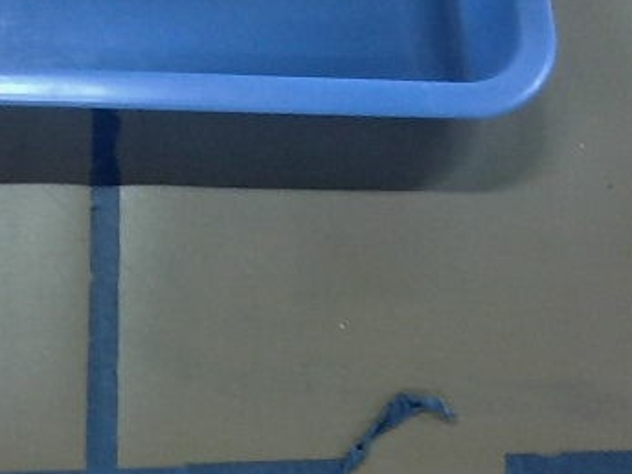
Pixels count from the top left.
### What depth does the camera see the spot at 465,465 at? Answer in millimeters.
The spot at 465,465 sits about 289 mm away.

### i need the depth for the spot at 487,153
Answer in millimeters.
334 mm or so.

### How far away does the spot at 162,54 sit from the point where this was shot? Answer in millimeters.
327 mm from the camera.

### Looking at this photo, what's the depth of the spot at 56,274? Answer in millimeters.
That's 290 mm.

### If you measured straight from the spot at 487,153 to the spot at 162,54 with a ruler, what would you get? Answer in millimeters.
Around 131 mm, point to point.

